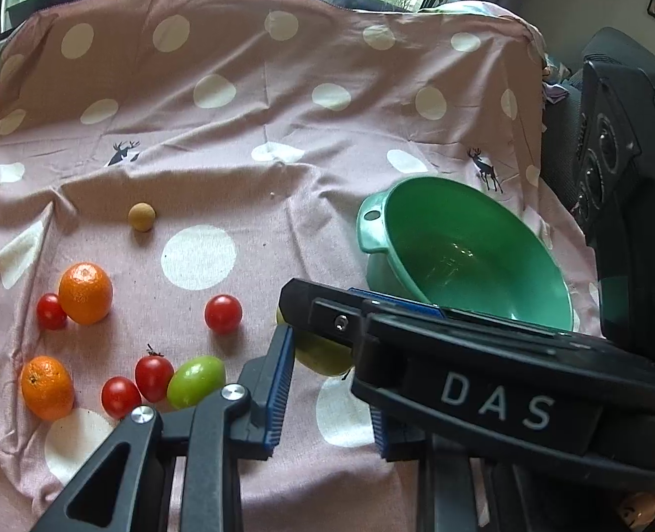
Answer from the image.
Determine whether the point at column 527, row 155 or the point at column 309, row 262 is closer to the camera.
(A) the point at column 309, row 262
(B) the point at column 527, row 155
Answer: (A)
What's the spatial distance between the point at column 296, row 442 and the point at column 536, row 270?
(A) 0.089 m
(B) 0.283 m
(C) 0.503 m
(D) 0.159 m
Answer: (B)
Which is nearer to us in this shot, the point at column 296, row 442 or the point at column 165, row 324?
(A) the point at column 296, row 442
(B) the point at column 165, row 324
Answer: (A)
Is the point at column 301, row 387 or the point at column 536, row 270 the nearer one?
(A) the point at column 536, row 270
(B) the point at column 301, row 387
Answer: (B)
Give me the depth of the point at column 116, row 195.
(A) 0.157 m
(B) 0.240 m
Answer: (B)
